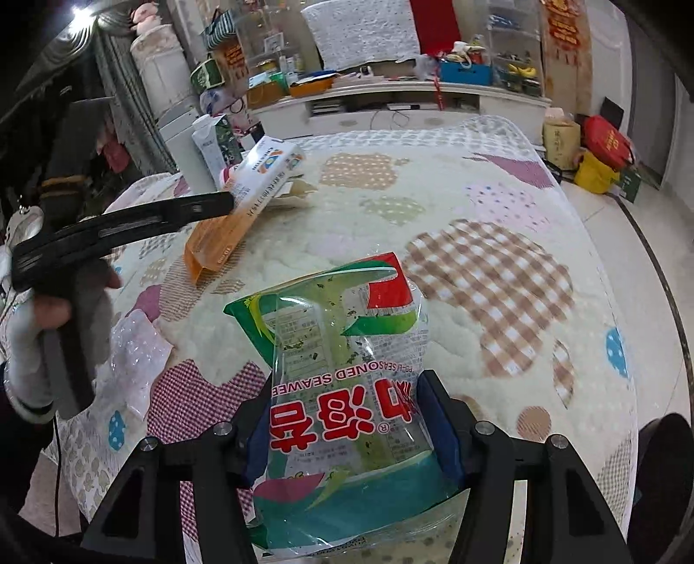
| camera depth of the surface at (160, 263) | 0.27 metres |
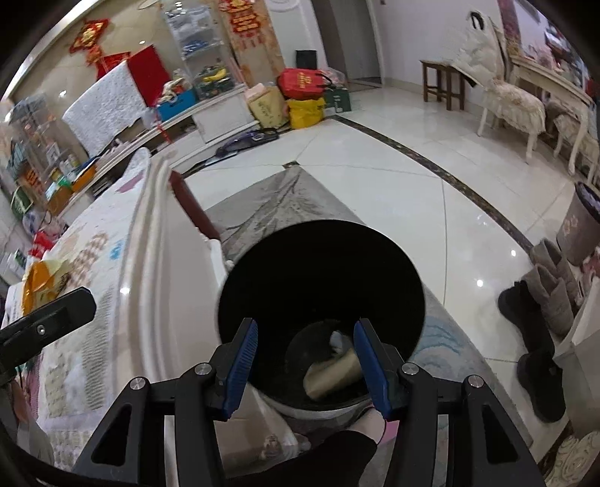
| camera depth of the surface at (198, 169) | 1.49 metres |
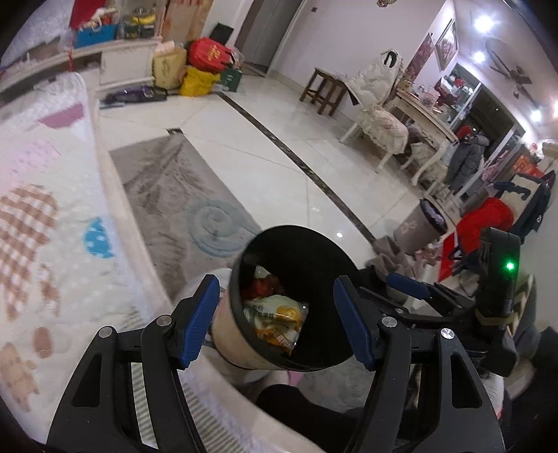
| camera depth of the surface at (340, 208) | 1.12 metres |
